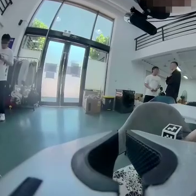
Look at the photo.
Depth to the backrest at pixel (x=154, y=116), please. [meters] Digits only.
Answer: 0.39
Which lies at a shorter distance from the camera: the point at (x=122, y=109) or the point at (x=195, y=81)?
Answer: point at (x=122, y=109)
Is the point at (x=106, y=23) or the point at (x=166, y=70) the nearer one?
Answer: point at (x=106, y=23)
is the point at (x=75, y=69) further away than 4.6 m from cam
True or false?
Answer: false
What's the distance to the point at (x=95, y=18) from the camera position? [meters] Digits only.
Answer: 2.82
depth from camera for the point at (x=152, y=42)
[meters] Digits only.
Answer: 2.51
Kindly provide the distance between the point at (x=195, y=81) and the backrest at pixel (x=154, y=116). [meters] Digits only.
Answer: 7.48
